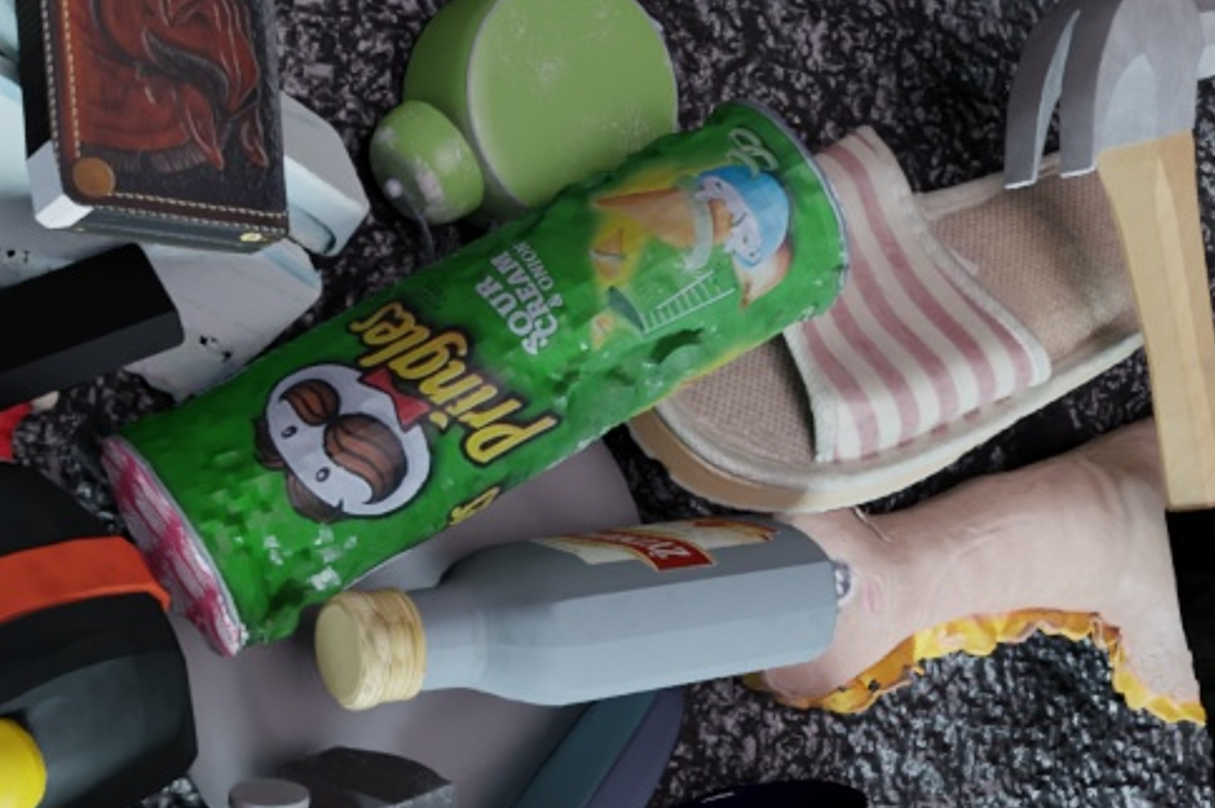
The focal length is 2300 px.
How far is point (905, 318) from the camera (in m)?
0.766
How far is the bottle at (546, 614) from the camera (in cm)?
71.1
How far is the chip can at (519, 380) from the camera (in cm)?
67.1
